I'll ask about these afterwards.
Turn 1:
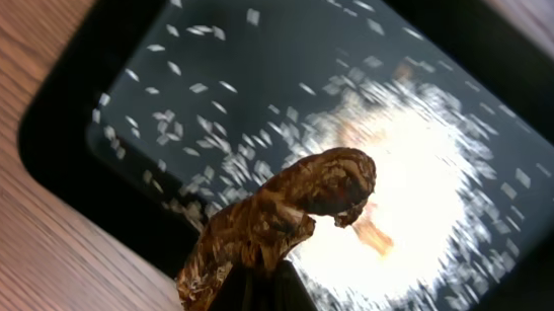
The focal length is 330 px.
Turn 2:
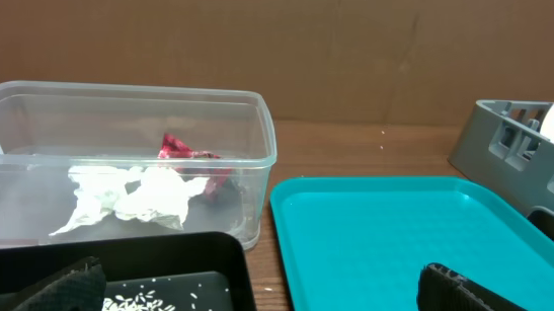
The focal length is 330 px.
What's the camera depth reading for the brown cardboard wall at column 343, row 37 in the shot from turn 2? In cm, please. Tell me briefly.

It's about 57.2 cm away.

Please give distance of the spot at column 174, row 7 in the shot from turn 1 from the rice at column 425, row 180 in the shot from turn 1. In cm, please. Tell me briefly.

Somewhere around 16.7 cm.

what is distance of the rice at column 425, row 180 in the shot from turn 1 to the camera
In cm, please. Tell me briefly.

It's 18.7 cm away.

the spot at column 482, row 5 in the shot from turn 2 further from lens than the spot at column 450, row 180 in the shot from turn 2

yes

